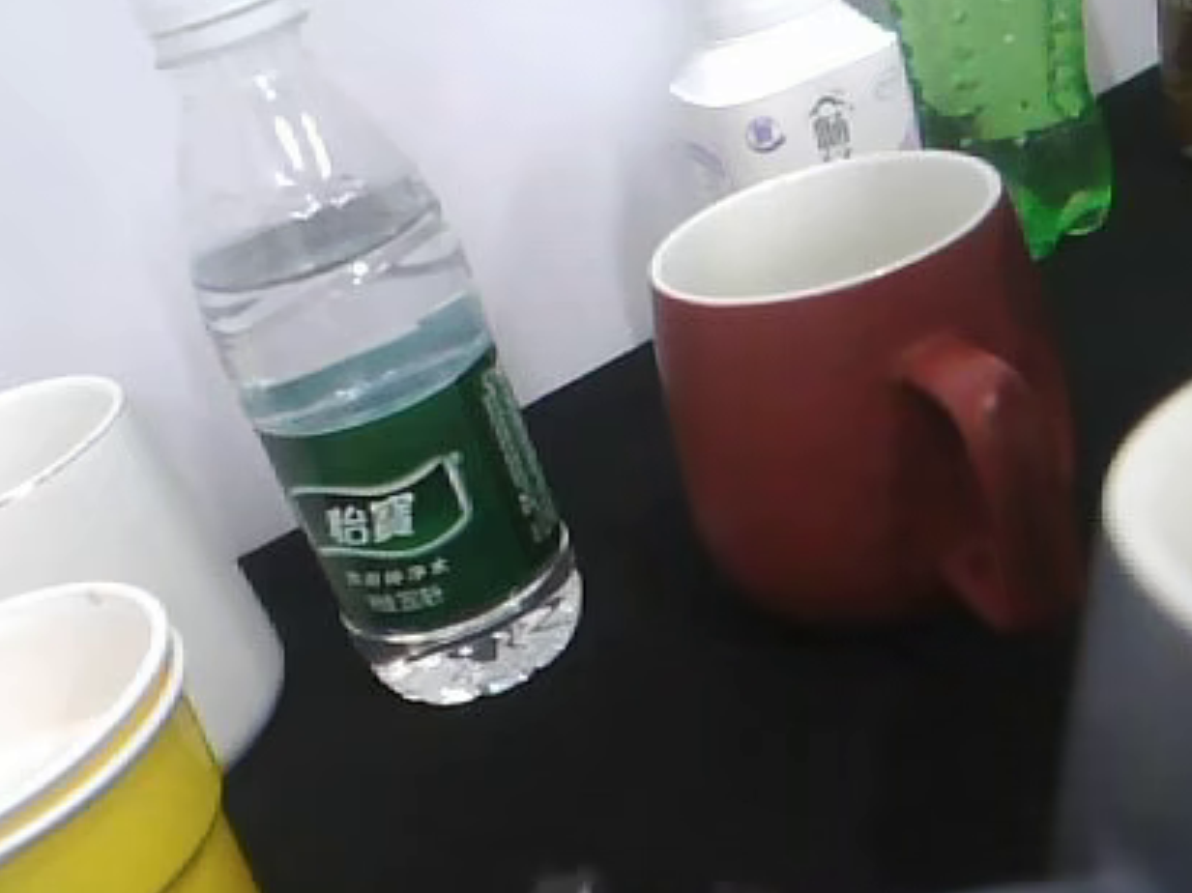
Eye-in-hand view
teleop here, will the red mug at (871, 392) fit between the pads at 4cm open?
nope
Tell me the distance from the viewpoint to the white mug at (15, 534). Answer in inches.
Roughly 11.9in.
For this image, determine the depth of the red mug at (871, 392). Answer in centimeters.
Somewhere near 27.7cm.
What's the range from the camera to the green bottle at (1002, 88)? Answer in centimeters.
Approximately 43.8cm.
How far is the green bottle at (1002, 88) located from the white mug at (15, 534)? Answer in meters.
Best guess: 0.313m.
